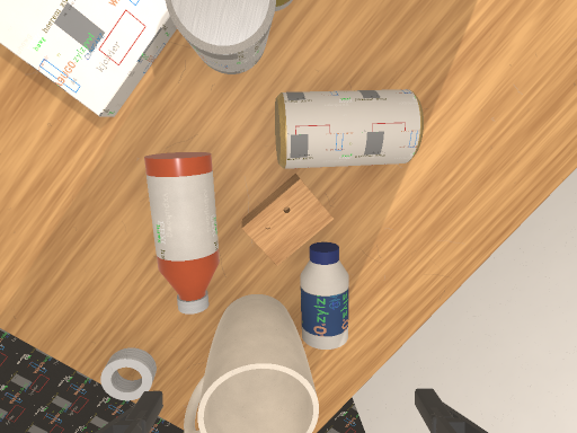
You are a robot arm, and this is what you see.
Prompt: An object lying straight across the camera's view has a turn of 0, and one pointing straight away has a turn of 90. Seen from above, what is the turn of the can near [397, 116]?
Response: 2 deg

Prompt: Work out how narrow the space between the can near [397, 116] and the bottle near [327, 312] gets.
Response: 8.2 centimeters

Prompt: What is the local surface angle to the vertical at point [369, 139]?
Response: 77 deg

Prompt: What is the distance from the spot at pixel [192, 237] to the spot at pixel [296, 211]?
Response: 9.9 centimeters

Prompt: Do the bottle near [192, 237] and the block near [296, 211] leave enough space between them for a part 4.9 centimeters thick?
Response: No

